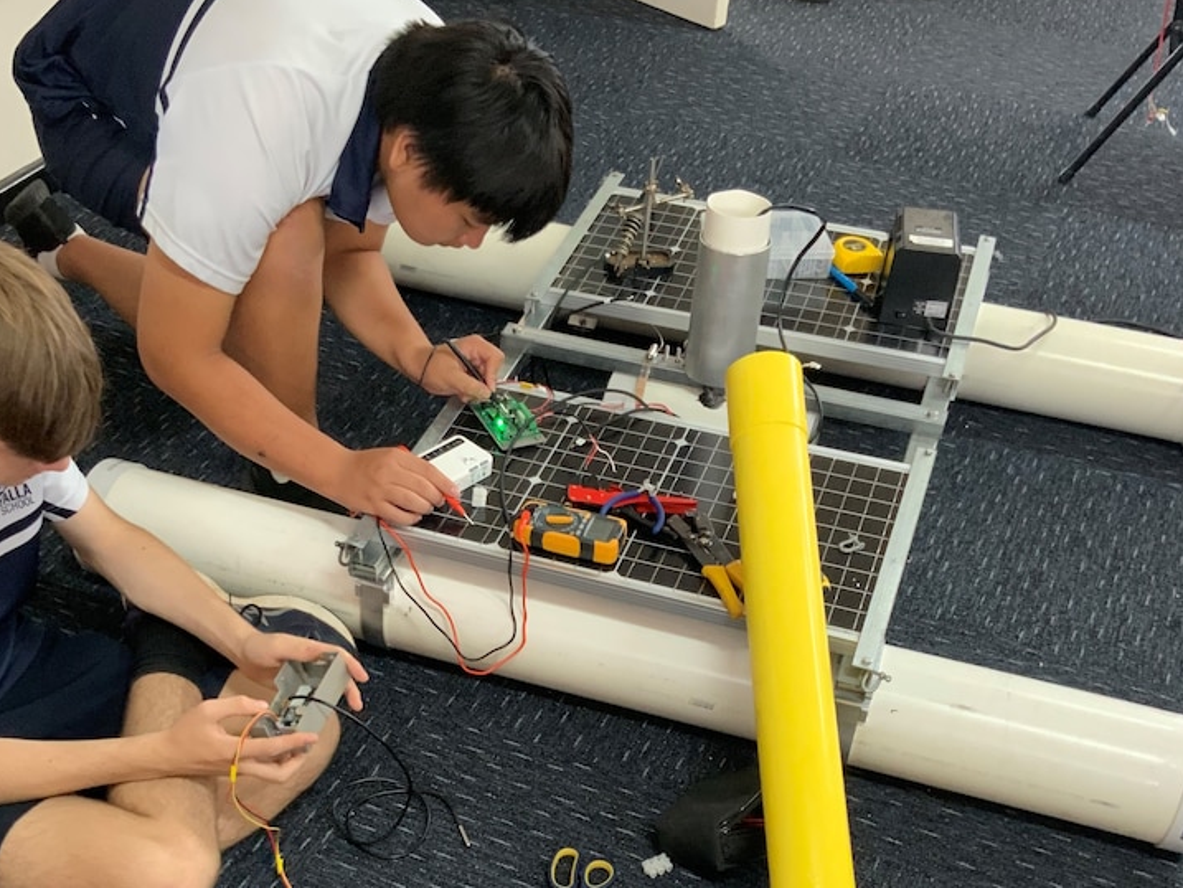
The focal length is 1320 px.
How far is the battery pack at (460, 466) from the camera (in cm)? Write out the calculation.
Opposite edges: (440, 441), (483, 481)
Physical size across the view ≈ 7.0 cm
Size in the image = sqrt((483 - 440)^2 + (481 - 441)^2) = 59 px
Depth = focal length * physical size / size in the image = 1320 * 7.0 / 59 = 156.6 cm
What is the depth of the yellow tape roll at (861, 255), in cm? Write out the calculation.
Opposite edges: (833, 255), (884, 255)
Physical size across the view ≈ 7.6 cm
Size in the image = 884 - 833 = 51 px
Depth = focal length * physical size / size in the image = 1320 * 7.6 / 51 = 196.7 cm
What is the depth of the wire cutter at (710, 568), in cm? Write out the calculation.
Opposite edges: (669, 515), (742, 616)
Physical size across the view ≈ 13.8 cm
Size in the image = sqrt((742 - 669)^2 + (616 - 515)^2) = 125 px
Depth = focal length * physical size / size in the image = 1320 * 13.8 / 125 = 145.7 cm
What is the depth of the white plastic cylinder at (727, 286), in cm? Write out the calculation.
Opposite edges: (741, 189), (713, 408)
Physical size across the view ≈ 27.5 cm
Size in the image = sqrt((741 - 713)^2 + (408 - 189)^2) = 221 px
Depth = focal length * physical size / size in the image = 1320 * 27.5 / 221 = 164.3 cm
